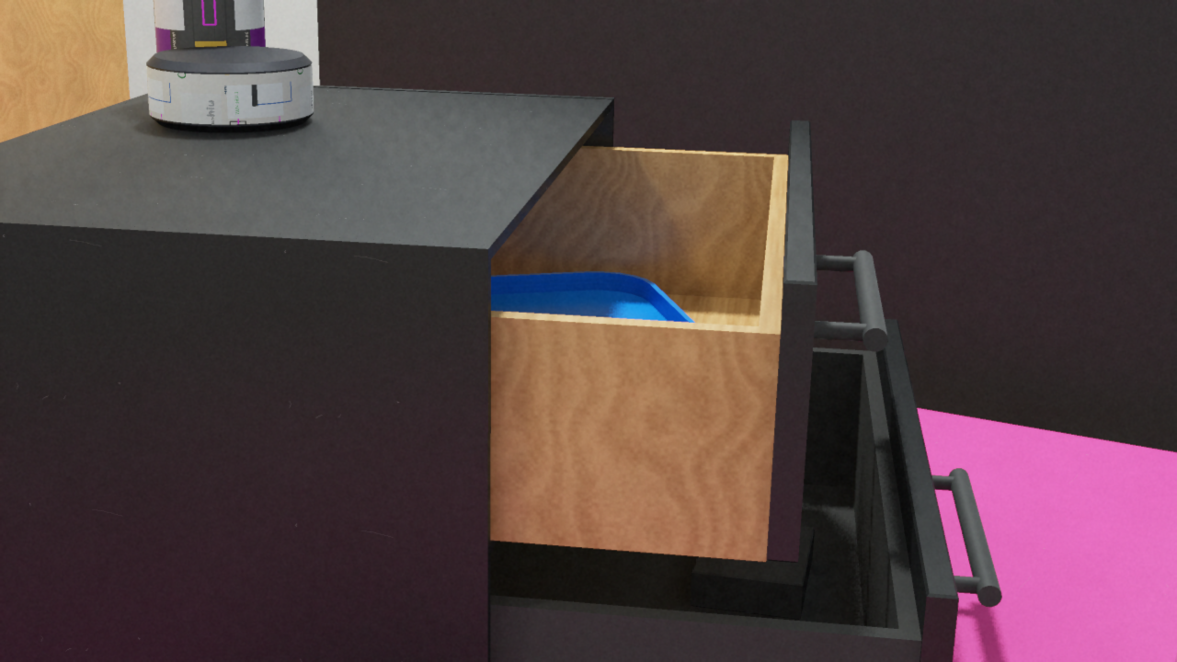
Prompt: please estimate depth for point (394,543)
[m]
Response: Maybe 0.575 m.

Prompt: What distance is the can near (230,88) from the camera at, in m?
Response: I'd estimate 0.746 m.

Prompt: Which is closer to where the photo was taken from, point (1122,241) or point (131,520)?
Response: Point (131,520) is nearer.

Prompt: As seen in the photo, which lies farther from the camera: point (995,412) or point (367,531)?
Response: Point (995,412), it's more distant.

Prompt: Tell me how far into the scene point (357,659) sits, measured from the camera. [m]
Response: Approximately 0.593 m.

